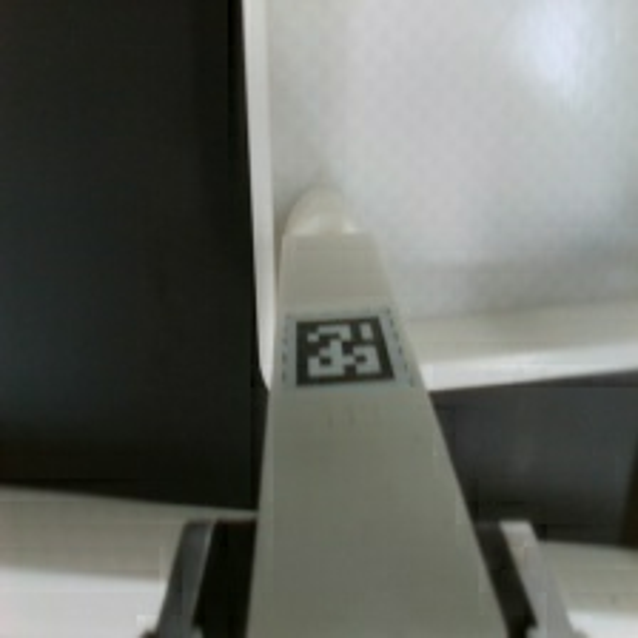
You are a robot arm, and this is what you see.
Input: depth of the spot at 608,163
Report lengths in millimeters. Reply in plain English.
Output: The spot at 608,163 appears at a camera distance of 191 mm.
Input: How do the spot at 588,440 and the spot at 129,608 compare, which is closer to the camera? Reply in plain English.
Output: Between the spot at 588,440 and the spot at 129,608, the one more in the foreground is the spot at 129,608.
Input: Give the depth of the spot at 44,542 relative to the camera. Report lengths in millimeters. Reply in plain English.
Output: The camera is separated from the spot at 44,542 by 182 mm.
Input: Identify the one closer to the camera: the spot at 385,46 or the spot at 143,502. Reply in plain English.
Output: Comparing the spot at 385,46 with the spot at 143,502, the nearer to the camera is the spot at 385,46.
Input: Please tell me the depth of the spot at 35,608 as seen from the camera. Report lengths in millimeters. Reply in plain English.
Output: The camera is separated from the spot at 35,608 by 179 mm.
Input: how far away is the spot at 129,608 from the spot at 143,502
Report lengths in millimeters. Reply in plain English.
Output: The actual distance between the spot at 143,502 and the spot at 129,608 is close to 28 mm.
